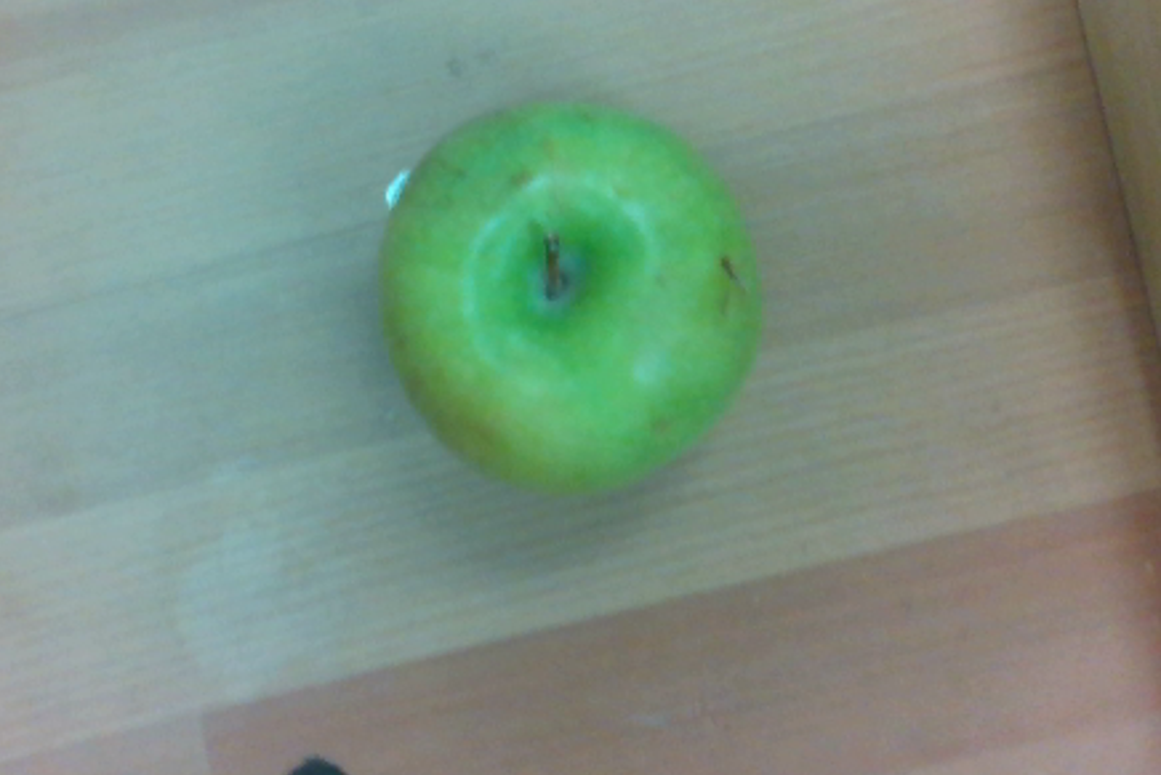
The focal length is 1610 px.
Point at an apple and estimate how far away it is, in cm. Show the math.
Position in the image: (571, 304)
Edge pixels: (523, 108), (617, 485)
Span in pixels = √((617 − 523)² + (485 − 108)²) = 389 px
True span ≈ 6.6 cm
Depth = focal length × true span / span in pixels = 1610 × 6.6 / 389 = 27.3 cm
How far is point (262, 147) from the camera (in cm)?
32.5
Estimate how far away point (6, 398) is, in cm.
32.0
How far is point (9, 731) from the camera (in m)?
0.314
